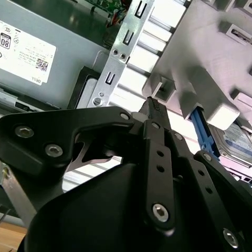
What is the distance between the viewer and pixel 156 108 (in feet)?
0.494

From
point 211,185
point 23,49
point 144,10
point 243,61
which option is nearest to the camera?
point 211,185

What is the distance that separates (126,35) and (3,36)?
0.355 ft

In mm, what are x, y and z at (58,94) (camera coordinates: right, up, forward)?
(-66, 31, 209)

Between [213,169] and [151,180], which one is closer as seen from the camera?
[151,180]

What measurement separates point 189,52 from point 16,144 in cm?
31.0

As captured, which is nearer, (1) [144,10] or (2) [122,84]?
(1) [144,10]

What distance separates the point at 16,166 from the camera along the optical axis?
0.244ft

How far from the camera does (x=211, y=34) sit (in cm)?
30.4

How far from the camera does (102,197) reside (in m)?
0.069

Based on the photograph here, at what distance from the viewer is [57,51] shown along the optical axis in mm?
187

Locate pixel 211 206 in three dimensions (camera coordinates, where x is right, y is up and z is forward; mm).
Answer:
(31, -28, 72)

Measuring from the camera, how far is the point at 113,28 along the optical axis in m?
0.235

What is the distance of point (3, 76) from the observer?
0.204 meters

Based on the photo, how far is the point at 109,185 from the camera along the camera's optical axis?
0.244 ft

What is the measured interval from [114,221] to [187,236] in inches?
0.95

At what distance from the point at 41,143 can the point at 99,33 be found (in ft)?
0.862

